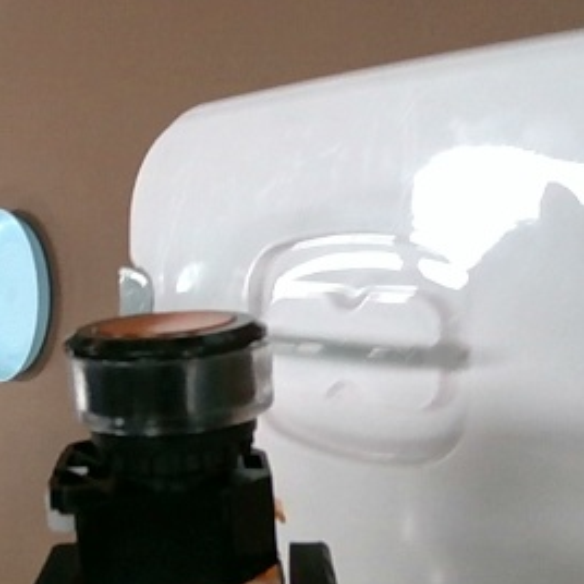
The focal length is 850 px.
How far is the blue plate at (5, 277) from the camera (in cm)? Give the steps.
Physical size ≈ 17.9 cm
Opposite edges: (5, 212), (5, 380)
Size in pixels = 380 - 212 = 168 px
Depth = focal length * physical size / size in pixels = 850 * 17.9 / 168 = 90.6 cm
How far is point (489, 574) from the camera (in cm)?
31.8
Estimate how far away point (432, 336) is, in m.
0.338
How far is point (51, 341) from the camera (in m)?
0.853
